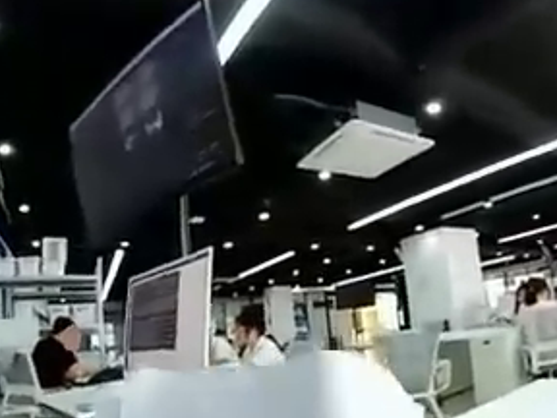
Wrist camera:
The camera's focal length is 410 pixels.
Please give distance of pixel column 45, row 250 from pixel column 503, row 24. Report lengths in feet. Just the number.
16.4

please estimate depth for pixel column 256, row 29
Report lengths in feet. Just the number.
8.6

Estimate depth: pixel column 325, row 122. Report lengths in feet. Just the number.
12.2

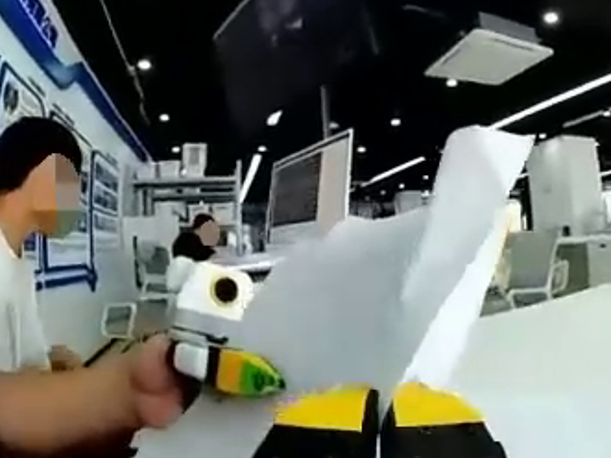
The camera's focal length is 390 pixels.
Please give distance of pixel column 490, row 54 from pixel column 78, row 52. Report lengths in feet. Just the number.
11.6

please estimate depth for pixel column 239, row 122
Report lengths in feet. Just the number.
3.6

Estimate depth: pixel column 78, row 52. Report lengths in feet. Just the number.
8.4

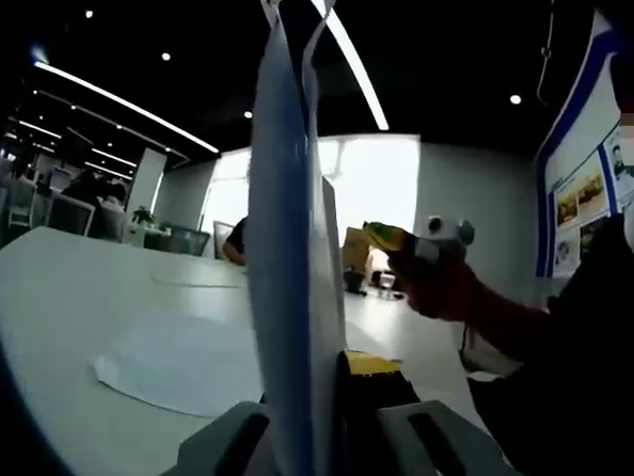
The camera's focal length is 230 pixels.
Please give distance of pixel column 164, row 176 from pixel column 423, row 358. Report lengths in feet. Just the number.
27.5

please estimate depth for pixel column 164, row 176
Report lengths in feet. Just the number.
20.5

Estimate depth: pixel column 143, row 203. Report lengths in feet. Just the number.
14.5

